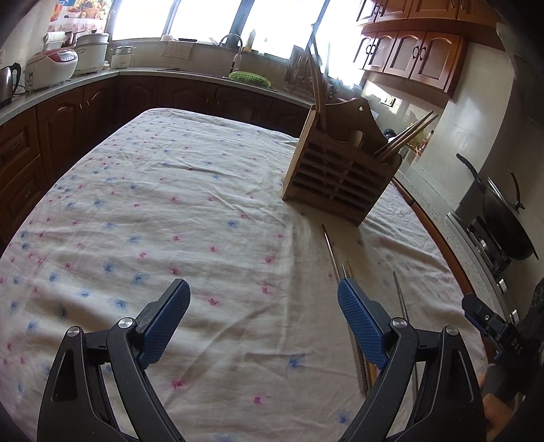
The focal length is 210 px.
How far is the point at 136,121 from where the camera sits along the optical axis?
15.18 inches

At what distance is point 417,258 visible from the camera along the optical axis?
1.031 ft

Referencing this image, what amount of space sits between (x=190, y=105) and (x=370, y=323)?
4.487 ft

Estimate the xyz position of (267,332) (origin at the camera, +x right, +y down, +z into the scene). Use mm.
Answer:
(4, 89, 154)

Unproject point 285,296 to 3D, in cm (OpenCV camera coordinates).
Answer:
(2.2, 6.8, 18.6)

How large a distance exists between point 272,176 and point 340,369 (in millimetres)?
299

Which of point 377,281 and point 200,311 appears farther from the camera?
point 377,281

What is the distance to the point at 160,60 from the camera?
120.0 centimetres

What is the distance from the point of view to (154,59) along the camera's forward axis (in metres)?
1.183

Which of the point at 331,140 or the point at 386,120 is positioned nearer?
the point at 331,140

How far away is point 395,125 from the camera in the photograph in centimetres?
119.9

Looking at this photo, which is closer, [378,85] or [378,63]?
[378,63]

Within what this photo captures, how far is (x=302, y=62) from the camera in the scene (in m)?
1.198

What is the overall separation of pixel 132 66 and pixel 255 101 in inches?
44.89

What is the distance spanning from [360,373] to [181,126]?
1.719 ft

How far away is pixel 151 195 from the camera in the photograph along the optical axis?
0.227 m

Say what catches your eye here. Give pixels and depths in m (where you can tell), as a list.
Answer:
- slatted wooden utensil holder (340,170): 0.270 m
- rice cooker (51,66)
- table cloth (170,204): 0.227 m
- metal chopstick (332,252): 0.253 m

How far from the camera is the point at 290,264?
217 millimetres
